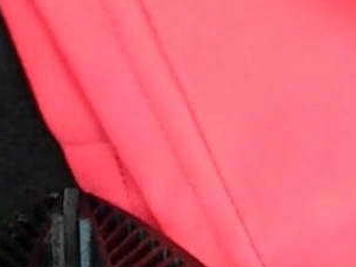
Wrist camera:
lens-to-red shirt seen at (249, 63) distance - 12.9 centimetres
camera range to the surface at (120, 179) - 13.2 centimetres
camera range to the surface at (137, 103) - 12.3 centimetres
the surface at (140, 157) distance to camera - 12.9 centimetres
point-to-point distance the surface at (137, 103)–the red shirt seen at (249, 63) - 2.9 centimetres
